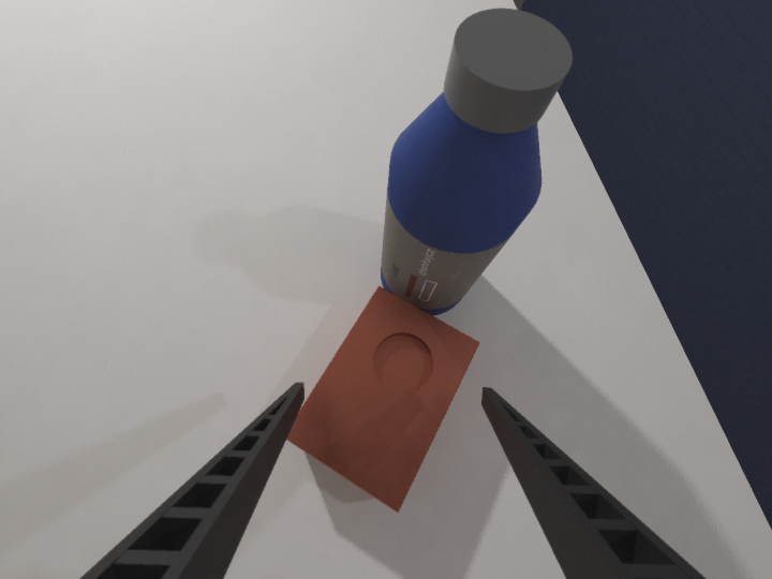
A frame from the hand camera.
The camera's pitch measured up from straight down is 21 deg.
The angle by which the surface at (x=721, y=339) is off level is 90 deg.
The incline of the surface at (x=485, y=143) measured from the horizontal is 62 deg.
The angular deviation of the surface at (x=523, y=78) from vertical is 90 deg.
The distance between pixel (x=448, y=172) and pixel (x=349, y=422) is 12 centimetres.
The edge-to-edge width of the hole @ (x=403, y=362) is 3 centimetres.
